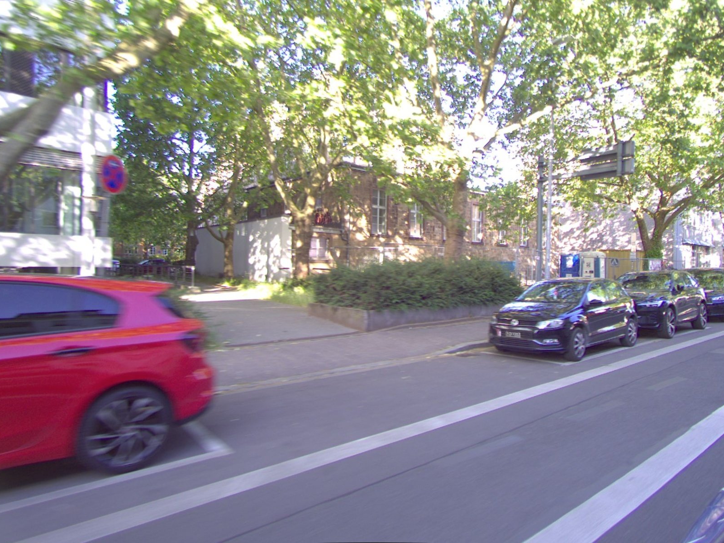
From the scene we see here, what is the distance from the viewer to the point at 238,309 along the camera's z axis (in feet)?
41.6

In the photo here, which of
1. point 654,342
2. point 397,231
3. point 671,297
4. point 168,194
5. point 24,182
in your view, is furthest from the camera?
point 168,194

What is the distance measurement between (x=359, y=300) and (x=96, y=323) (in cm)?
744

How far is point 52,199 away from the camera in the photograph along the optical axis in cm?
1854

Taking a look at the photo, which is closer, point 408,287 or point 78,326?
point 78,326

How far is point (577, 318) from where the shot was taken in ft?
25.3

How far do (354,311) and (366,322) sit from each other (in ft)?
1.54

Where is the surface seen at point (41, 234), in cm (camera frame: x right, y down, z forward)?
(-1181, -133, 1695)

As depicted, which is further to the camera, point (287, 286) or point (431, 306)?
point (287, 286)

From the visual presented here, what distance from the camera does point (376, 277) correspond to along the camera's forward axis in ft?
34.4

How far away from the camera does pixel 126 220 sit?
40.2 metres

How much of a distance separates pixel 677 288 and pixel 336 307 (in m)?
8.65

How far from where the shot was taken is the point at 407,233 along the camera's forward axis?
32034 mm

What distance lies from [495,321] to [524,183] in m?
23.7

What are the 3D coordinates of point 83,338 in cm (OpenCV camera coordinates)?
(-205, 47, 337)

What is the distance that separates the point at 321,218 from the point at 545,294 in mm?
22940

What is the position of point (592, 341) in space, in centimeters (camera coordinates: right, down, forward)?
(427, 124, 820)

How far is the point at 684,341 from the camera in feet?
31.6

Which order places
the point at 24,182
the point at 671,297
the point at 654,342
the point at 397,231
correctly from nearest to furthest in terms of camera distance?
1. the point at 654,342
2. the point at 671,297
3. the point at 24,182
4. the point at 397,231

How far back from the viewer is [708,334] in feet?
35.3

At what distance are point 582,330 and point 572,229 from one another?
41.2m

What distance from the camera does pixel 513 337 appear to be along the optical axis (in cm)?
805

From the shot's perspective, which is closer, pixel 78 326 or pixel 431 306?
pixel 78 326
